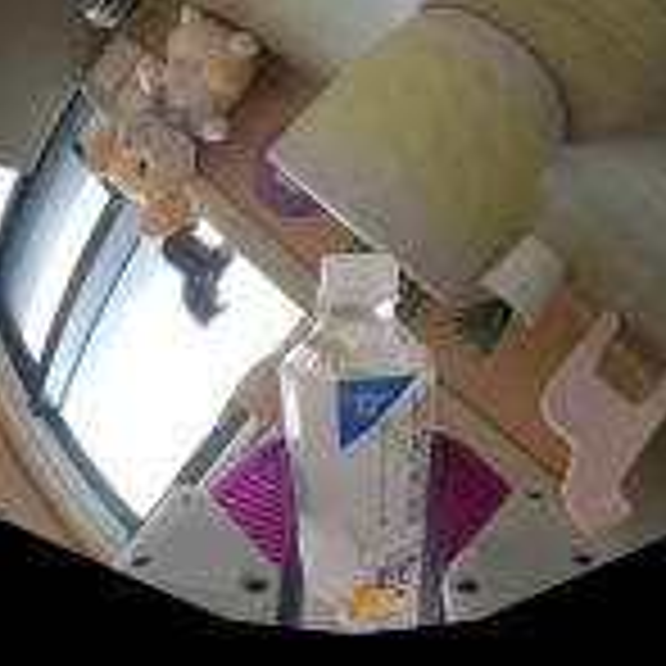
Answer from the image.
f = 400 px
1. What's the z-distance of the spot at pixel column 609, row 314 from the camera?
approx. 27.4 cm
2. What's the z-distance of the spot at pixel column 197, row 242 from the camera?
approx. 54.3 cm
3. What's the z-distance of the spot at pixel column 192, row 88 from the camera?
approx. 34.9 cm
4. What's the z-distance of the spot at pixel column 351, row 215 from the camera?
approx. 11.0 cm
